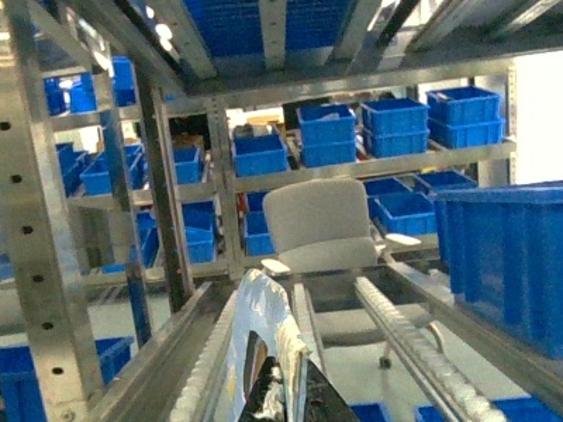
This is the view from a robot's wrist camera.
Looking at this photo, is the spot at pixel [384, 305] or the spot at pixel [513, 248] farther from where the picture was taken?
I think the spot at pixel [384, 305].
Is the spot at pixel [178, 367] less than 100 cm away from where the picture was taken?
Yes
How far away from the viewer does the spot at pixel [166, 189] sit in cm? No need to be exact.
Roughly 110 cm from the viewpoint.
